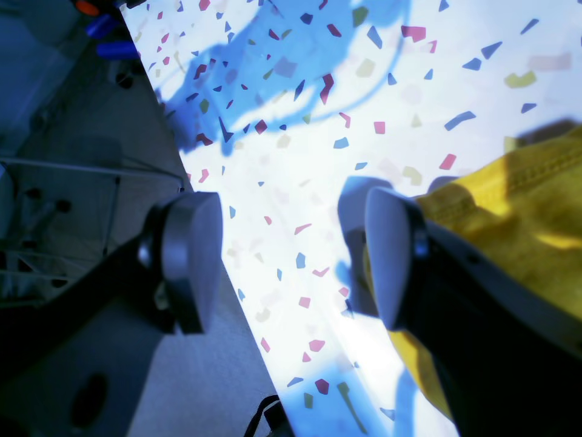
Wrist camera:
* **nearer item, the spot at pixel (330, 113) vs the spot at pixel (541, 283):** spot at pixel (541, 283)
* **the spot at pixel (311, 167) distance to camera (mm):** 248
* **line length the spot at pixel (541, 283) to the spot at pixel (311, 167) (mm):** 155
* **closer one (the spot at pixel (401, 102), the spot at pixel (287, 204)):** spot at pixel (401, 102)
